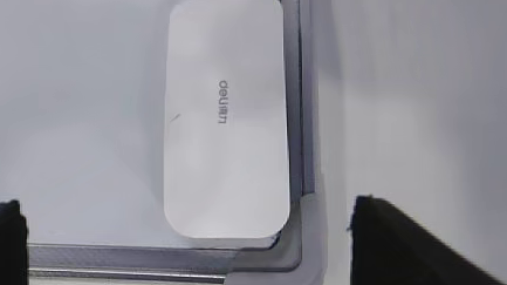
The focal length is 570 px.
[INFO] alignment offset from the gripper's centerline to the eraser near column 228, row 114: 27 millimetres right and 57 millimetres down.
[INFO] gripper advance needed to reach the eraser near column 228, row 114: 187 millimetres.
